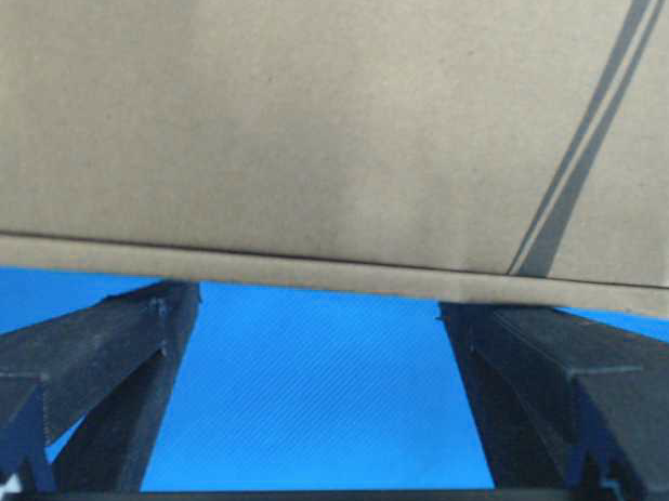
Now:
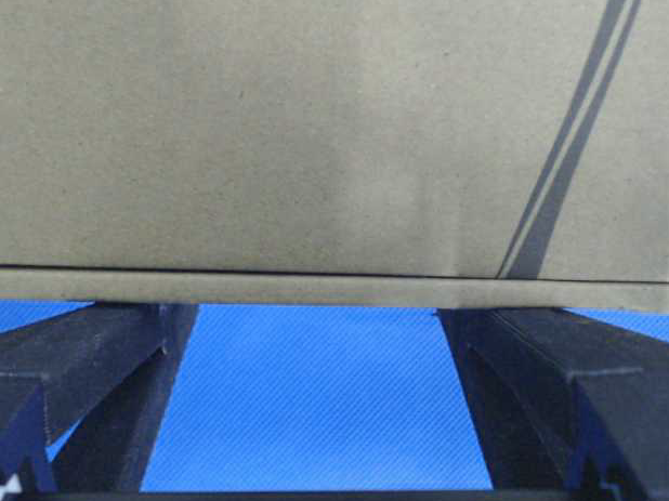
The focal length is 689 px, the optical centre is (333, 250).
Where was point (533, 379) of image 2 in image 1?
on the gripper
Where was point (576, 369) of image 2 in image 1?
on the gripper
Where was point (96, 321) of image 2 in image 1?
on the gripper
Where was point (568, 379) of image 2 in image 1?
on the gripper
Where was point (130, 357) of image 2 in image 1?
on the gripper
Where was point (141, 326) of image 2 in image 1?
on the gripper
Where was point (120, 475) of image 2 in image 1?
on the gripper
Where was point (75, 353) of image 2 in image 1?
on the gripper
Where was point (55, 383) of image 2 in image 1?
on the gripper
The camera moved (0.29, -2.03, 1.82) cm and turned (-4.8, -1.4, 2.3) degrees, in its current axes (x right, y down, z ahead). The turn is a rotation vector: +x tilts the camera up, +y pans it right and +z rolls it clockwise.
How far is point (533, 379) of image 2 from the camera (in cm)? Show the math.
In image 1: it moves with the camera, so can't triangulate
Depth by eye ≈ 10.8 cm
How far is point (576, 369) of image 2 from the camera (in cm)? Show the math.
In image 1: it moves with the camera, so can't triangulate
Depth by eye ≈ 9.8 cm
